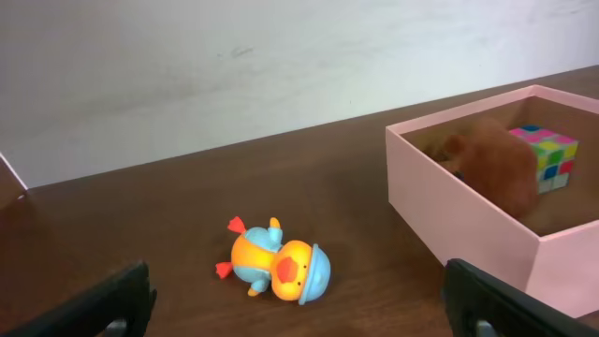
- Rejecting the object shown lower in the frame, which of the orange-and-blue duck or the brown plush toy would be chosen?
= the brown plush toy
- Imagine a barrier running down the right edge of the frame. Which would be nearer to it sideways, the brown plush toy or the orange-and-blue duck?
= the brown plush toy
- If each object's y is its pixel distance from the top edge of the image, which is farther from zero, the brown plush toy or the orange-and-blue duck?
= the orange-and-blue duck
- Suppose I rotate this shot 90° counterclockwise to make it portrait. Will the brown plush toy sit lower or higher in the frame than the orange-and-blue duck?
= higher
